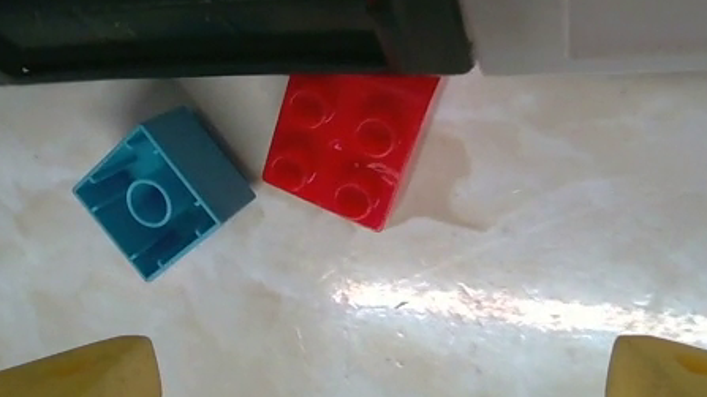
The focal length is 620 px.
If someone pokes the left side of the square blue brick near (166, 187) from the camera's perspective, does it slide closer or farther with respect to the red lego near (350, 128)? Closer.
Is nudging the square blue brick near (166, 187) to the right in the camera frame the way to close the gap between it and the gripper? Yes.
